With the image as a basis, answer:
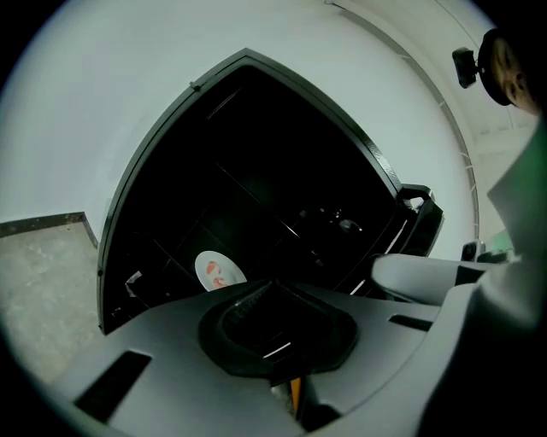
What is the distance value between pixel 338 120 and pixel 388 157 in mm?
480

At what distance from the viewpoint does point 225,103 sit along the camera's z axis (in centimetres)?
15.8

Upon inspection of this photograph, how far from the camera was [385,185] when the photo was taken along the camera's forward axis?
14.9 centimetres

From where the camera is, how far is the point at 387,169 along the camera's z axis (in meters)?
0.14

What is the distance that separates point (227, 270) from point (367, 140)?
39.9cm

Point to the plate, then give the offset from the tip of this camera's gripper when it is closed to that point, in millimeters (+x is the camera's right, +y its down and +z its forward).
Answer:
[220,271], offset (-143, 82, 187)

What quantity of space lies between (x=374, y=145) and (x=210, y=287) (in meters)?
0.38

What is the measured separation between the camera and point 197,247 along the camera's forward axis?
1.471 ft

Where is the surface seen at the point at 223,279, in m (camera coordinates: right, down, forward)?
(-0.123, 0.150, 0.285)

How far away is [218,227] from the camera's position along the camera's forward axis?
0.44 m

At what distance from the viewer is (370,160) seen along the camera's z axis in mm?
143

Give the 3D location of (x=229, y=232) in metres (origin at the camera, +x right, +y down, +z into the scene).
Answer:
(-0.160, 0.052, 0.449)

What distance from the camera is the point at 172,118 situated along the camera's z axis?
11.8 cm

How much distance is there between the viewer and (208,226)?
1.447 ft

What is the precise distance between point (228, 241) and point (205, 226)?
101 millimetres
